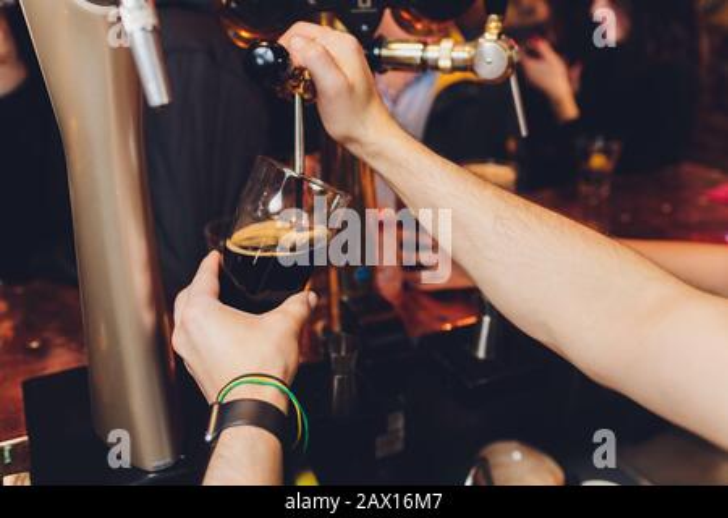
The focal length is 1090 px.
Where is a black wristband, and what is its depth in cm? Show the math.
Pixel: (248, 418)
Opposite edges: (211, 416), (287, 421)
Size in pixels = sqrt((287 - 211)^2 + (421 - 416)^2) = 76 px
Physical size: about 6.2 cm
Distance from the camera = focal length * physical size / size in pixels = 1090 * 6.2 / 76 = 88.9 cm
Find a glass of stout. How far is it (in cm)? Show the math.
Pixel: (277, 237)
Opposite edges: (241, 309), (304, 177)
Size in pixels = sqrt((304 - 241)^2 + (309 - 177)^2) = 146 px
Physical size: about 12.8 cm
Distance from the camera = focal length * physical size / size in pixels = 1090 * 12.8 / 146 = 95.6 cm
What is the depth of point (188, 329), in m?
0.914
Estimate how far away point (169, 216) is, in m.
1.369
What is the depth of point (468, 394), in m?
1.141
